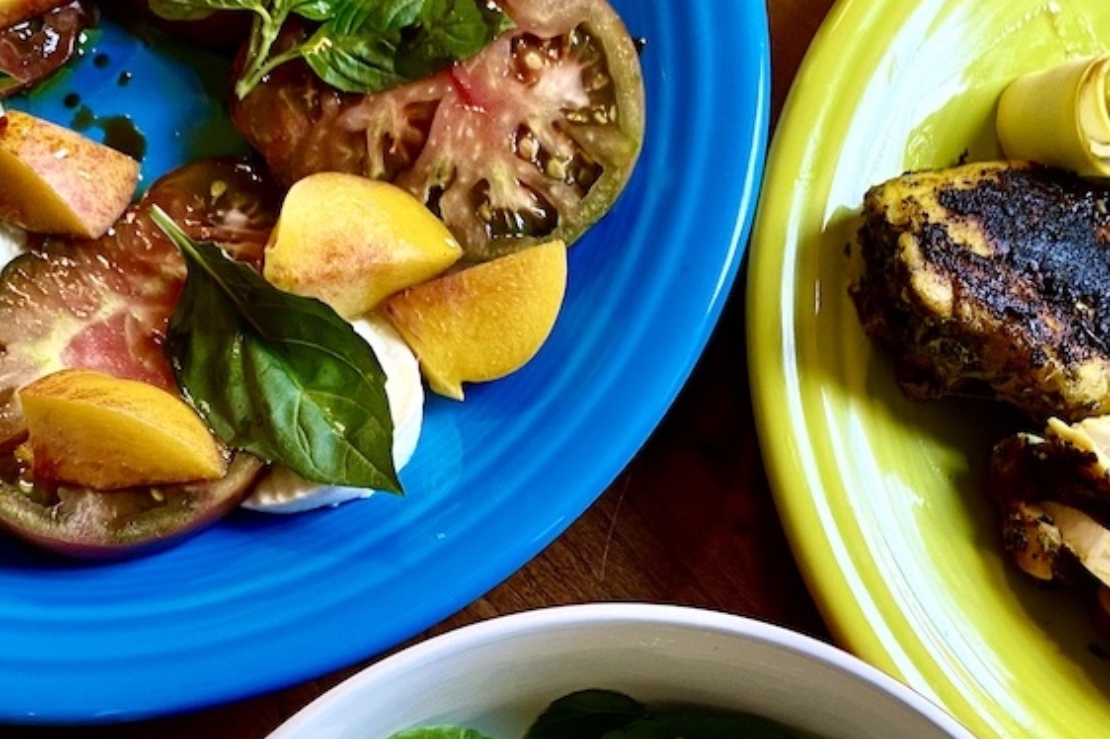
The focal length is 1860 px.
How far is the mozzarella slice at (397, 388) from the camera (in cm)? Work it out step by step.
Endpoints: (388, 324), (272, 514)
Actual span ≈ 4.4 cm
Apparent span = √((388 - 272)² + (514 - 324)²) = 223 px
Depth = focal length × actual span / apparent span = 1860 × 4.4 / 223 = 36.7 cm
